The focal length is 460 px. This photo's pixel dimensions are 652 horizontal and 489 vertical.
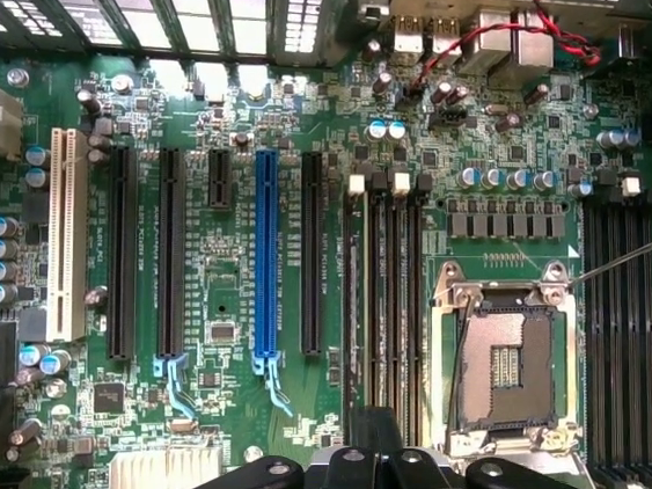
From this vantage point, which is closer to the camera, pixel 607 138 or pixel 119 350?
pixel 119 350

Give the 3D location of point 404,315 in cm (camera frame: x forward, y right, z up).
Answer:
(21.3, 3.7, -3.3)

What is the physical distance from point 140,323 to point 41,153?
82 millimetres

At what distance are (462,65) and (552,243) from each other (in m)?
0.099

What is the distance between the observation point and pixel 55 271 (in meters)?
0.183

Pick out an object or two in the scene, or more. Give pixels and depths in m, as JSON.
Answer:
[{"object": "empty processor socket", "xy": [505, 364], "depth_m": 0.219}]

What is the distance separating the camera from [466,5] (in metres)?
0.194

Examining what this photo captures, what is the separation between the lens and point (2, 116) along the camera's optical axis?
17.8 cm

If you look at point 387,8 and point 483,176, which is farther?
point 483,176

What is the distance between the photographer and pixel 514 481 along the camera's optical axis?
8.6 centimetres

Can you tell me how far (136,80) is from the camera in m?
0.205

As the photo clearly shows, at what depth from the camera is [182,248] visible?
20.3 cm

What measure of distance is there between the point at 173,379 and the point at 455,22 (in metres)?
0.200

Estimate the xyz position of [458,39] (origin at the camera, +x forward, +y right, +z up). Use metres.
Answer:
(0.207, 0.061, 0.094)

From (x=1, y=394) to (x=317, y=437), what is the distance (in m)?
0.124

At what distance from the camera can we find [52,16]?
173 millimetres

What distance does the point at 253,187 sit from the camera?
209 millimetres
